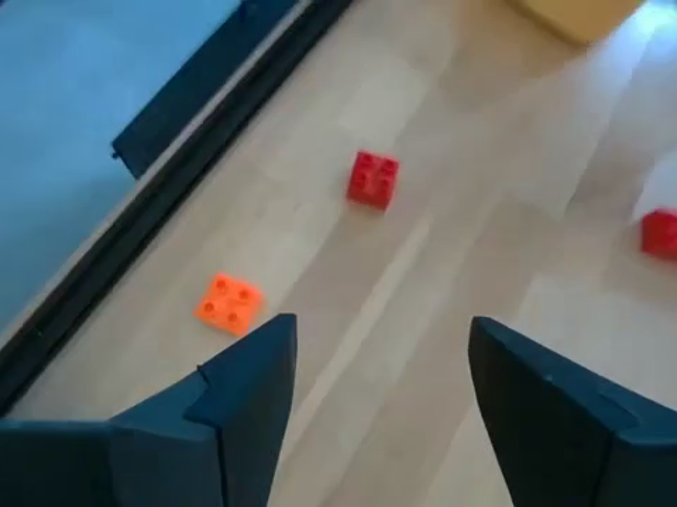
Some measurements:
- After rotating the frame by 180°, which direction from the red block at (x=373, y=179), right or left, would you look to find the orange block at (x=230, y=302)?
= right
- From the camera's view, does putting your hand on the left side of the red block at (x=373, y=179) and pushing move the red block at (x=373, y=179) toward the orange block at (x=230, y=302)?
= no
